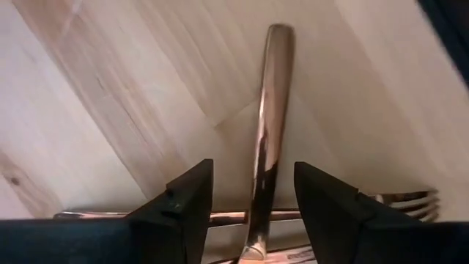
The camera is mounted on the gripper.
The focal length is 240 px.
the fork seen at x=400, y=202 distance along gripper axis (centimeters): 2
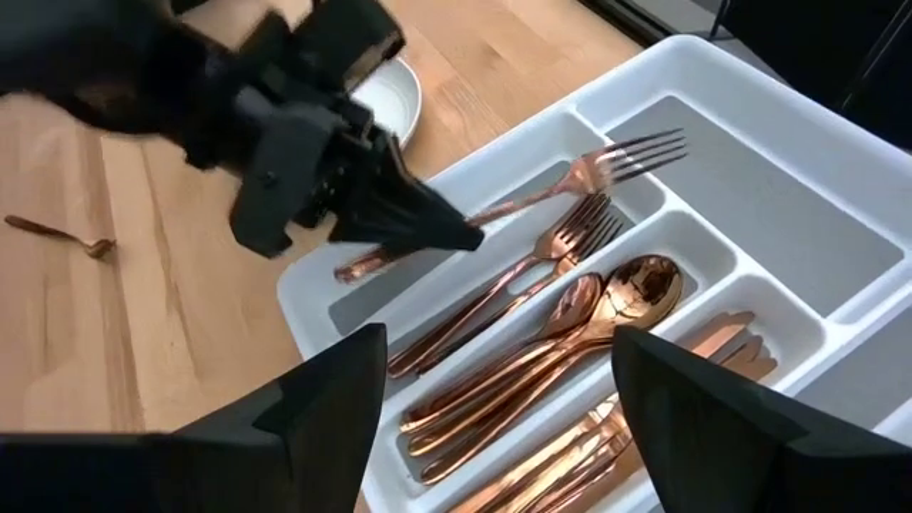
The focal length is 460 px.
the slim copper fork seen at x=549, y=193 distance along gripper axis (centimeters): 23
